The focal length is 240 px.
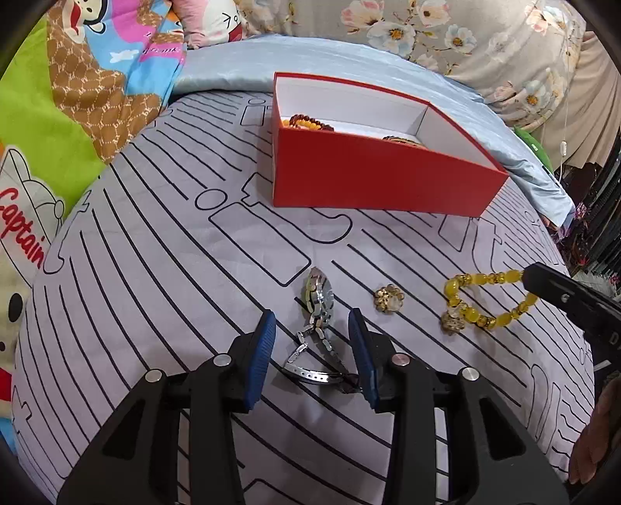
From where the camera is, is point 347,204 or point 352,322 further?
point 347,204

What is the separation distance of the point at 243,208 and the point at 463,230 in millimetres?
205

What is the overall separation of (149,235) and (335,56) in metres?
0.737

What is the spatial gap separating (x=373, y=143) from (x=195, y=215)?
0.438 feet

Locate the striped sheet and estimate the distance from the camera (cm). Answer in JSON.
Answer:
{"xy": [155, 272], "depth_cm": 12.9}

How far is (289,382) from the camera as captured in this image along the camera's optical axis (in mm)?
110

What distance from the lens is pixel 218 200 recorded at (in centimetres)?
17.2

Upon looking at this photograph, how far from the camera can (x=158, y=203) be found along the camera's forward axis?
0.160 m

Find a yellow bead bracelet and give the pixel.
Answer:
(481, 297)

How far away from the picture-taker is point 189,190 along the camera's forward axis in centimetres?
17.3

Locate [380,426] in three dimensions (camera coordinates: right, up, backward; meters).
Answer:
(0.037, -0.094, -0.099)

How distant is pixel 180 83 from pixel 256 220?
341 millimetres

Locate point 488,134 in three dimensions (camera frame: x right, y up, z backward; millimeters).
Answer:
(417, 275, -393)

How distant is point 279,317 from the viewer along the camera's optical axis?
0.428 feet

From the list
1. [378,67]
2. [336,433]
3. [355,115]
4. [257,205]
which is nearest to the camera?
[336,433]

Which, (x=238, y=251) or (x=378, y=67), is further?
(x=378, y=67)

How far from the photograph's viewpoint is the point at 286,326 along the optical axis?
0.128 meters

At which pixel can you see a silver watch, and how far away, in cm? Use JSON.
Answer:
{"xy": [319, 301], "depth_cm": 12.8}

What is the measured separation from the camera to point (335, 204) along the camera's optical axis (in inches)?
7.15

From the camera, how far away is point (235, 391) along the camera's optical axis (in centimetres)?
6.4
